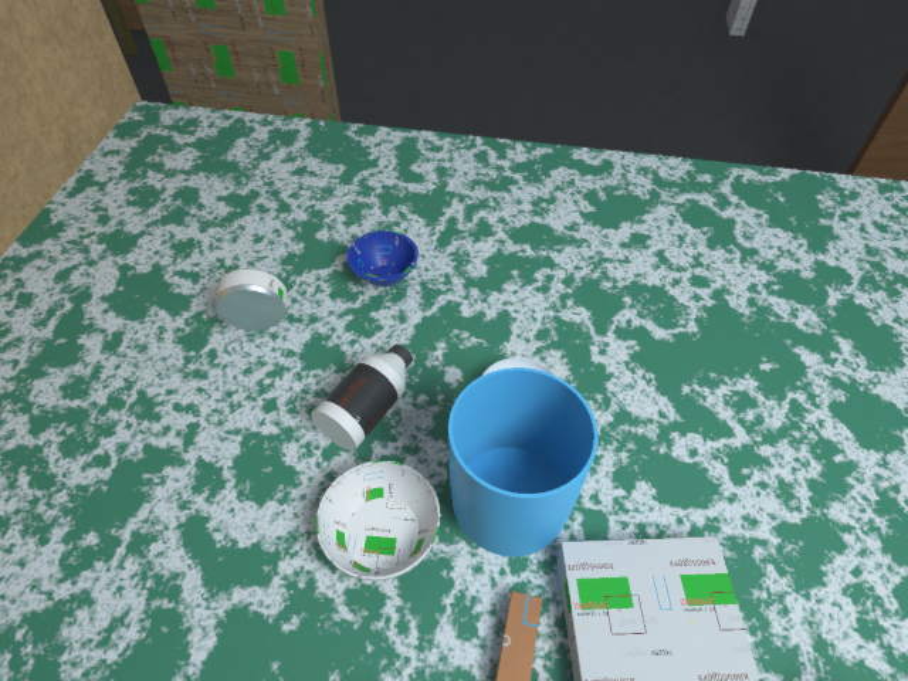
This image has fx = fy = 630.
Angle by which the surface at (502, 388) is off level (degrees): 90°
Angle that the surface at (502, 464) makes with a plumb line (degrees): 90°
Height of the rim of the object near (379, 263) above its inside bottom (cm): 3.8 cm
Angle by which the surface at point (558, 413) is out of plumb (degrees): 1°
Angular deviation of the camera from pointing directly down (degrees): 38°
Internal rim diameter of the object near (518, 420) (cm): 12.5 cm
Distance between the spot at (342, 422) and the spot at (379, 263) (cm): 29.4 cm
